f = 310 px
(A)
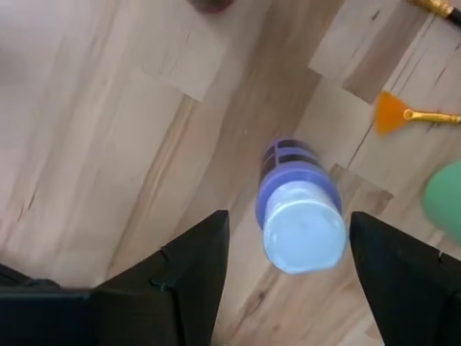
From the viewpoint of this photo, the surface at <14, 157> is 210 millimetres away.
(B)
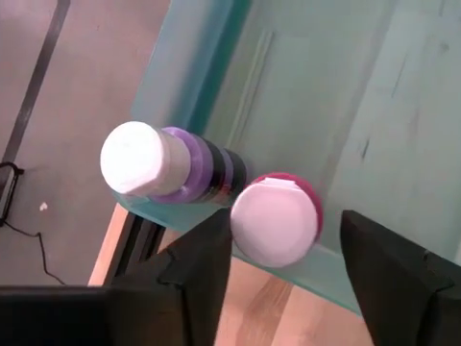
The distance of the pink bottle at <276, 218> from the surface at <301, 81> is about 130 millimetres.
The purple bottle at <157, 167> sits 108 millimetres from the camera.
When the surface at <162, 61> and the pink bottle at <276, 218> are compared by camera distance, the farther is the surface at <162, 61>.
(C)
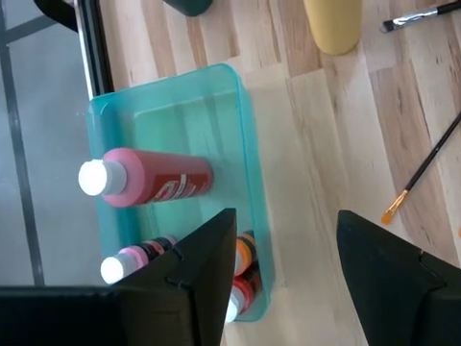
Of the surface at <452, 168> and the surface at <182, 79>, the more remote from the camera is the surface at <182, 79>.
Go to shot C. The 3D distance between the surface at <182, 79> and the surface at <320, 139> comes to 165 millimetres.
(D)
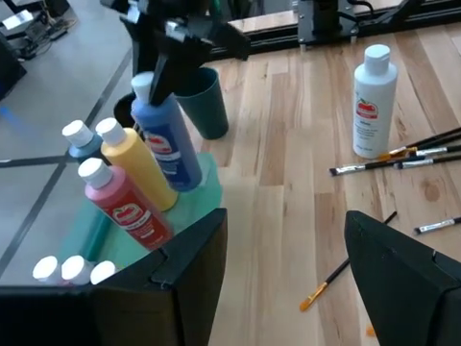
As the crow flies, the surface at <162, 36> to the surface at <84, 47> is 3462 millimetres.
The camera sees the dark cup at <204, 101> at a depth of 495 millimetres.
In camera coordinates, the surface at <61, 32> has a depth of 3656 millimetres.
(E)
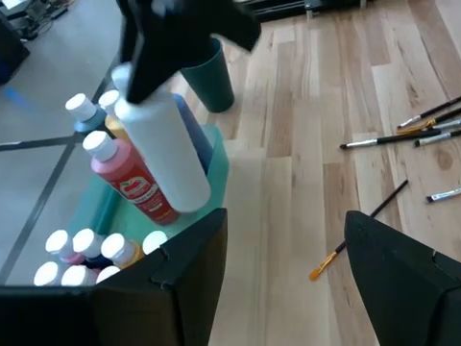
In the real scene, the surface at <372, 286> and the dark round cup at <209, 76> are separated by 448 millimetres, point to point.
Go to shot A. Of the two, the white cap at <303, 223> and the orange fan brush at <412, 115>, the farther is the orange fan brush.
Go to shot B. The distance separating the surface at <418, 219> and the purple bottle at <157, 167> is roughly 142 millimetres.
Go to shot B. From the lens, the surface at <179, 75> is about 176 millimetres away.
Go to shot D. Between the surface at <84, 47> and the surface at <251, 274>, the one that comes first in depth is the surface at <251, 274>.
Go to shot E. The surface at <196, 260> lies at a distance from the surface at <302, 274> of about 308 millimetres.
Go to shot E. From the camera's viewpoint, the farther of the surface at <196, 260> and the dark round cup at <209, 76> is the dark round cup at <209, 76>.
